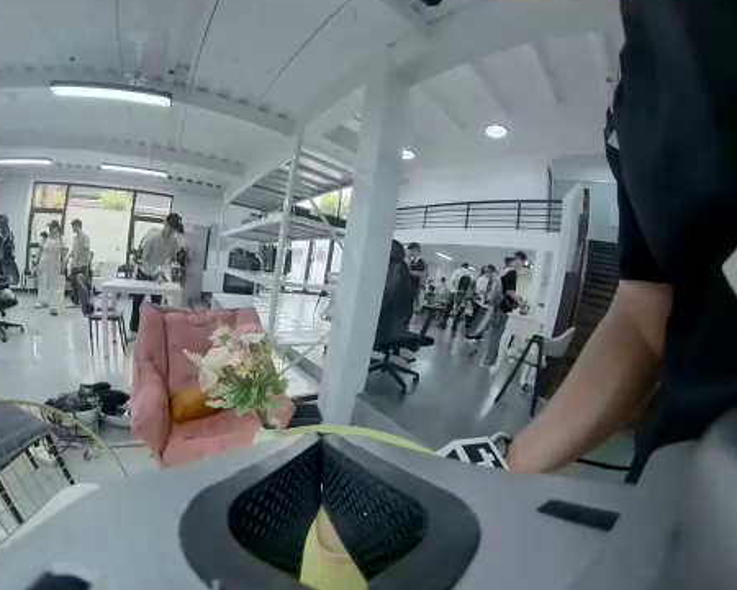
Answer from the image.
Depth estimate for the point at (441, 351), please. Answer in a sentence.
The camera sees the point at (441, 351) at a depth of 11.9 ft.
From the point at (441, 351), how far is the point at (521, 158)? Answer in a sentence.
The actual distance between the point at (441, 351) and the point at (521, 158) is close to 20.4 ft.
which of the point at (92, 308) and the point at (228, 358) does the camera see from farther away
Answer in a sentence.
Of the point at (92, 308) and the point at (228, 358), the one sitting further away is the point at (92, 308).
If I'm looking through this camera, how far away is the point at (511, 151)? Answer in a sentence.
From the lens, the point at (511, 151) is about 20.6 ft away.
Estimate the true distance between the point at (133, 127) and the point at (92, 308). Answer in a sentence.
Taking depth into account, the point at (133, 127) and the point at (92, 308) are 9.0 ft apart.
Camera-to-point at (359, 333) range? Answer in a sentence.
The camera sees the point at (359, 333) at a depth of 5.5 ft.
